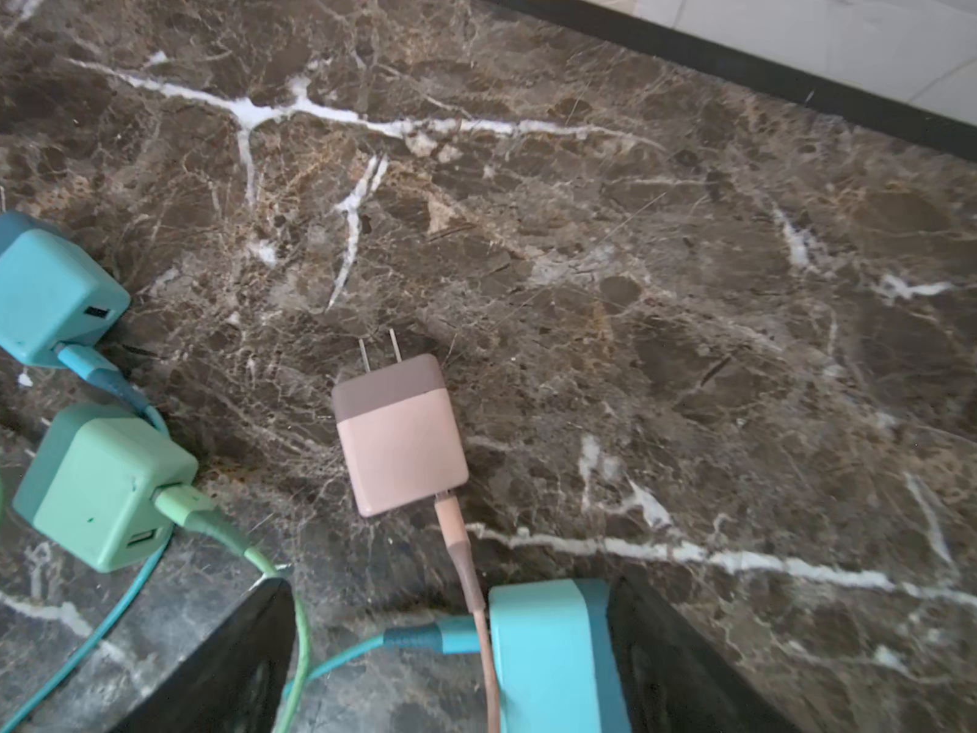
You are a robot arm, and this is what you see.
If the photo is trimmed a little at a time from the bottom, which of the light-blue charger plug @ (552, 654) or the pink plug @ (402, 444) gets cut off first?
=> the light-blue charger plug
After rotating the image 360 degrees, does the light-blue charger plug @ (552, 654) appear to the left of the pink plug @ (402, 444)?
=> no
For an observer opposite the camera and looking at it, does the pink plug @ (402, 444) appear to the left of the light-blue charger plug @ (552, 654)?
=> no
